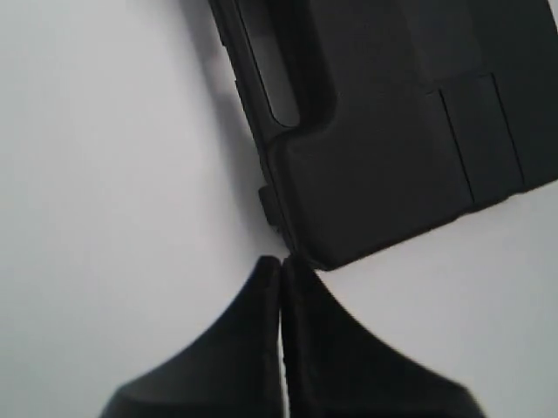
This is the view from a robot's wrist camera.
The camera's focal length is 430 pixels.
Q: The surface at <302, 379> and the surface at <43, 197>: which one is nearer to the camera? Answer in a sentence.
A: Pretty sure it's the surface at <302, 379>.
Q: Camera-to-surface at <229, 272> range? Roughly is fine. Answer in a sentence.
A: The surface at <229, 272> sits about 11 inches away.
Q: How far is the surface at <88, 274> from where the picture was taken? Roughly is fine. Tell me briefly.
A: Looks like 11 inches.
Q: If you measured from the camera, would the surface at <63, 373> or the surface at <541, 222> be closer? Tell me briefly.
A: The surface at <63, 373>.
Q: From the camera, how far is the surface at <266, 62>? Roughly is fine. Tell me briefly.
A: Close to 12 inches.
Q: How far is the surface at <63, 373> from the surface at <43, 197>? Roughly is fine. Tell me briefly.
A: About 4 inches.
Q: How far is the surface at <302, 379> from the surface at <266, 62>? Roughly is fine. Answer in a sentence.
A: They're about 10 inches apart.
